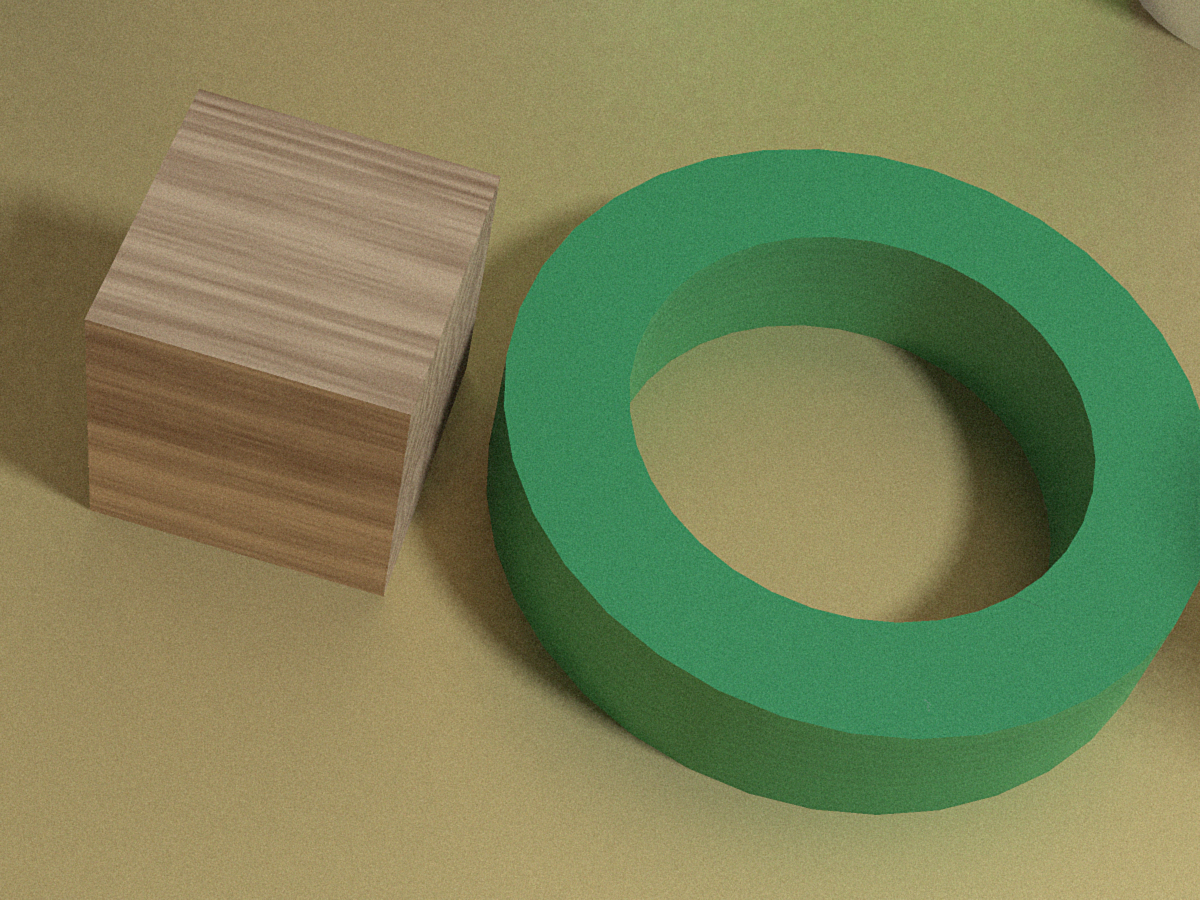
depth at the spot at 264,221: 364 millimeters
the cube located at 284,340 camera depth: 351 millimeters
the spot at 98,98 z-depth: 438 millimeters
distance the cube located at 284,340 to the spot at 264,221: 22 millimeters
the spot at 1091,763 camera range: 388 millimeters
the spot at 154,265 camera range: 356 millimeters
